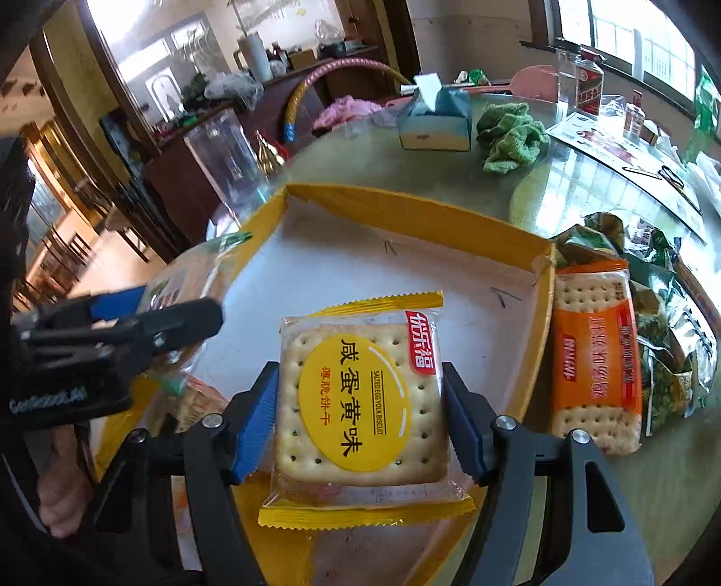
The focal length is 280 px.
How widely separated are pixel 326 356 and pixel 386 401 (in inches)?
1.20

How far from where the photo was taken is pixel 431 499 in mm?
79

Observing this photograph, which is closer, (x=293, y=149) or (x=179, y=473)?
(x=179, y=473)

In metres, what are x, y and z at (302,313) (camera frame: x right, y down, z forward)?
(-0.040, 0.012, 0.199)

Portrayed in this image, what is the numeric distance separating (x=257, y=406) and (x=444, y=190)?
0.260 m

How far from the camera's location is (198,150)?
296 mm

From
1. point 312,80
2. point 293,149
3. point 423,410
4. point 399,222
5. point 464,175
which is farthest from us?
point 312,80

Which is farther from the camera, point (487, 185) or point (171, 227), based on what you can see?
point (171, 227)

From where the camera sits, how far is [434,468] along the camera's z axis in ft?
0.281

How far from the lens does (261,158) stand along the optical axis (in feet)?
1.309

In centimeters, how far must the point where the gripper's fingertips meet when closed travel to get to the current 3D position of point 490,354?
8.3

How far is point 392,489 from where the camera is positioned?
8.3cm

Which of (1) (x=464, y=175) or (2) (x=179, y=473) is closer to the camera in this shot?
(2) (x=179, y=473)

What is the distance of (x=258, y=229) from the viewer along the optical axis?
0.753 ft

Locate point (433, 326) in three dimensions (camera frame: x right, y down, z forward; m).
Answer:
(0.033, 0.013, 0.117)

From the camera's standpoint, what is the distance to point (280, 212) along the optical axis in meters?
0.241

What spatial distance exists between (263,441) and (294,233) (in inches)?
7.64

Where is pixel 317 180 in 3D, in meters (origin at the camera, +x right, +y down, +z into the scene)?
(-0.050, -0.146, 0.325)

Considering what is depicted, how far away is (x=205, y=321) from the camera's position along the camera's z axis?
0.112 m

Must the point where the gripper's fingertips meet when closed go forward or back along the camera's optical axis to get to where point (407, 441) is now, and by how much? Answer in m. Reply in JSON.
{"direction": "back", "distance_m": 0.038}

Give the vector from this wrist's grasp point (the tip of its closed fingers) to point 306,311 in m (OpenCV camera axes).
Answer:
(-0.038, -0.026, 0.069)

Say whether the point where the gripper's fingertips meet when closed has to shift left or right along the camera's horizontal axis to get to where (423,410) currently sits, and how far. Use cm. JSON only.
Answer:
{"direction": "right", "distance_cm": 2.4}

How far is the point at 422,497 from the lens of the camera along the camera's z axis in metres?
0.080

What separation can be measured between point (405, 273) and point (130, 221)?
1225 millimetres

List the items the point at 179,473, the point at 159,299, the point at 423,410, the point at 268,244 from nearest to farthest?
1. the point at 179,473
2. the point at 423,410
3. the point at 159,299
4. the point at 268,244

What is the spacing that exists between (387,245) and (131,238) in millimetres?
2587
